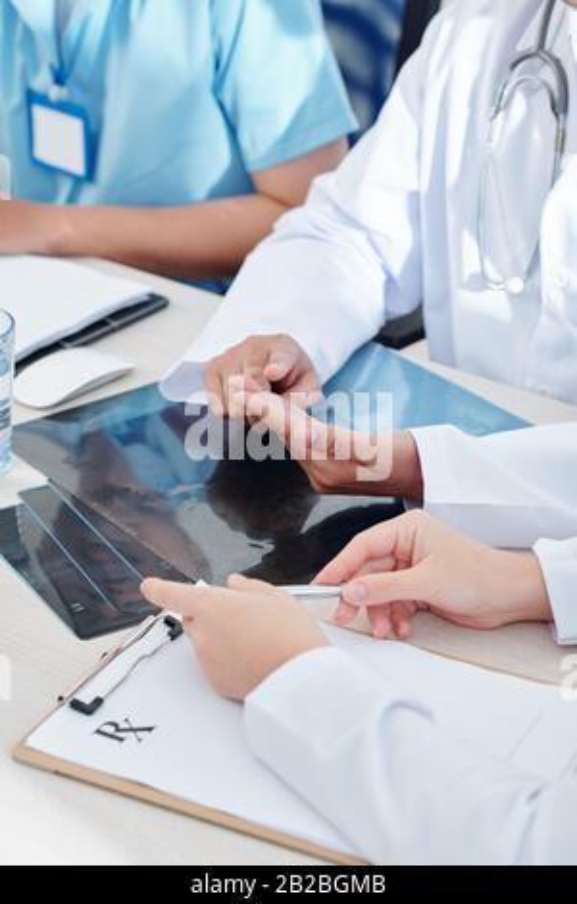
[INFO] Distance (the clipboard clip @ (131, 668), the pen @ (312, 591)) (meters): 0.16
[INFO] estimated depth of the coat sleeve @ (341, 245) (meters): 1.98
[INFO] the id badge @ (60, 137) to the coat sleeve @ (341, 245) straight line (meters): 0.45
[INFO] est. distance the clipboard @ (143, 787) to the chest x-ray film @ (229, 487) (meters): 0.38
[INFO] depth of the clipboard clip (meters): 1.40
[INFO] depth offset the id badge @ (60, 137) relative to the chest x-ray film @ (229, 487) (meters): 0.64
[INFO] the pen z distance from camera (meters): 1.48
